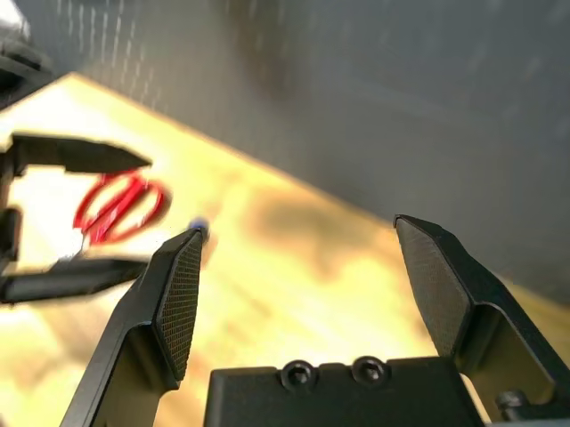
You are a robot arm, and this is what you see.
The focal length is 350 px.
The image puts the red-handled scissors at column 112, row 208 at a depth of 32.2 centimeters.
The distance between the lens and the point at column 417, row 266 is 11.1 centimeters.
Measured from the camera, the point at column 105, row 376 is 6.8 centimeters away.
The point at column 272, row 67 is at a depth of 24.8 centimeters.
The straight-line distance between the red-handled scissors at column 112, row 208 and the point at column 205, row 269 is 11.5 centimeters.
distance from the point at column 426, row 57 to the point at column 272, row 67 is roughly 10.8 centimeters
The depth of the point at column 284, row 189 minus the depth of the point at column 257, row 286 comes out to 5.8 centimeters.
